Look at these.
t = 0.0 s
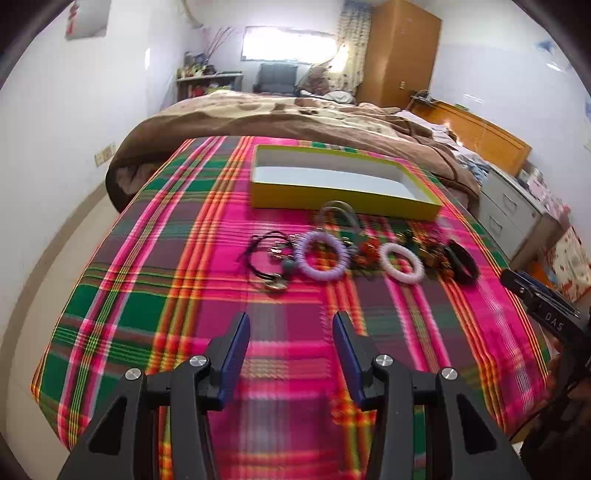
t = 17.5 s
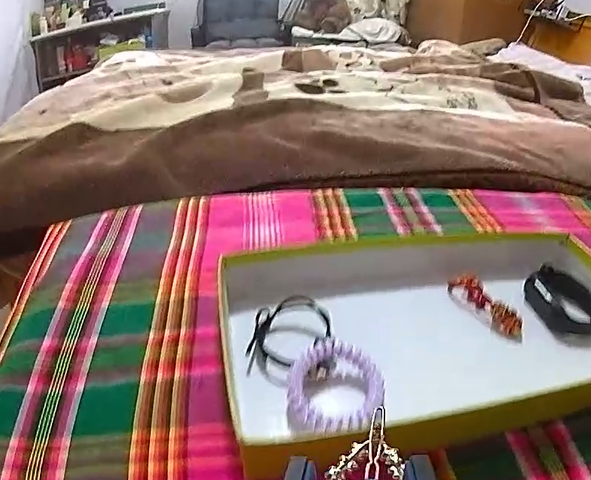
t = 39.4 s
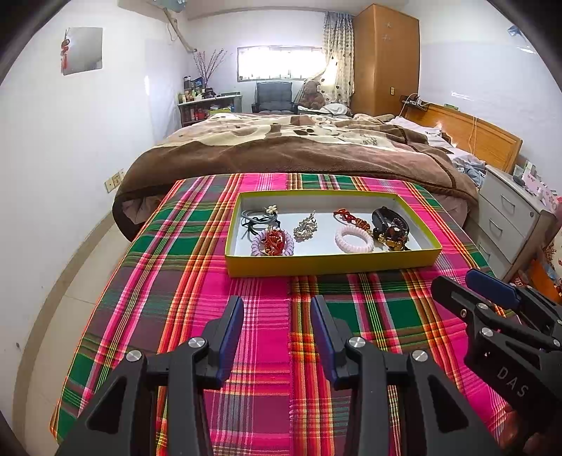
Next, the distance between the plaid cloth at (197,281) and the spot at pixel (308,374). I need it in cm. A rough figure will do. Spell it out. sixteen centimetres
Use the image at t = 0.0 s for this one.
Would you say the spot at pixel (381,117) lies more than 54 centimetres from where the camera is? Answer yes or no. yes
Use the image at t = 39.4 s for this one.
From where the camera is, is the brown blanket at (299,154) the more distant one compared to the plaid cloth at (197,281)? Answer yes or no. yes
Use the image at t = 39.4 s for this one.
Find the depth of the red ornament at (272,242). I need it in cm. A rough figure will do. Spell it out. twenty-six centimetres
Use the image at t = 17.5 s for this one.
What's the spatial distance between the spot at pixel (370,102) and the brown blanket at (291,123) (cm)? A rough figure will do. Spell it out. twenty-five centimetres
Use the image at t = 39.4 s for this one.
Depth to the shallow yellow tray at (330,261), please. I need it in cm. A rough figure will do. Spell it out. twenty-three centimetres
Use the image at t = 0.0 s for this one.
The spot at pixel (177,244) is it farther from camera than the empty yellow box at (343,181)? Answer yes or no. no
